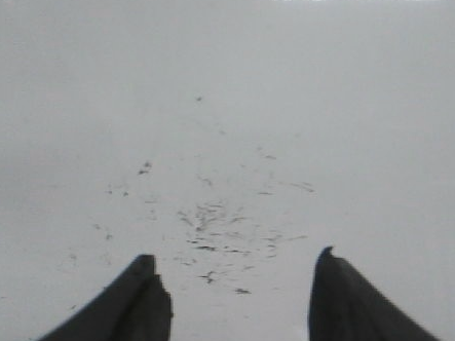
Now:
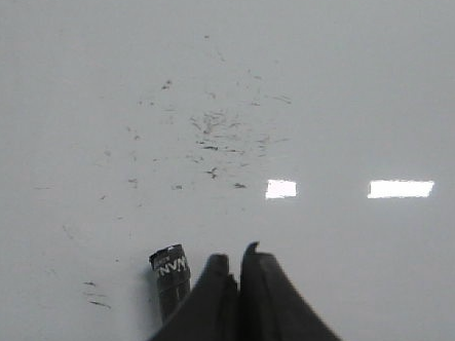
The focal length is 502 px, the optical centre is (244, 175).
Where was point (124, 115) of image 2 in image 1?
[89, 209]
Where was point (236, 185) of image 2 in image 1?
[238, 290]
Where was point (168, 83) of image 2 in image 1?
[147, 166]
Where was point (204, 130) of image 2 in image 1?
[198, 227]
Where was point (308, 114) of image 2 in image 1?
[335, 206]
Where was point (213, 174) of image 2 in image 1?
[209, 278]
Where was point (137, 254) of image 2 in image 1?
out of view
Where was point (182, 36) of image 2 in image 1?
[162, 100]
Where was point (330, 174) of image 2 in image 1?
hidden
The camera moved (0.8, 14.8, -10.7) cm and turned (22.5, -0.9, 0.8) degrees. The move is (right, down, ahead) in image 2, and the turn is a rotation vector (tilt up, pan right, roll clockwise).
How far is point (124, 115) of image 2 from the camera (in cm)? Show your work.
Match in image 1: (89, 209)
Lens distortion: small
With the camera's turn undone = (89, 209) rotated by (-22.5, 0.9, -0.8) degrees = (83, 426)
Shift in y = 426 - 115 = 311 px
Pixels from centre = 426 - 175 = 251 px
Depth = (focal length * move down - pixels from centre * move ahead) / shift = (502 * 14.8 - 251 * (-10.7)) / 311 = (7429.6 - (-2685.7)) / 311 = 10115.3 / 311 = 32.5 cm
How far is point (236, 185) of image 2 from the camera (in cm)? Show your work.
Match in image 1: (238, 290)
Lens distortion: small
With the camera's turn undone = (238, 290) rotated by (-22.5, 0.9, -0.8) degrees = (249, 532)
Shift in y = 532 - 185 = 347 px
Pixels from centre = 532 - 175 = 357 px
Depth = (focal length * move down - pixels from centre * move ahead) / shift = (502 * 14.8 - 357 * (-10.7)) / 347 = (7429.6 - (-3819.9)) / 347 = 11249.5 / 347 = 32.4 cm
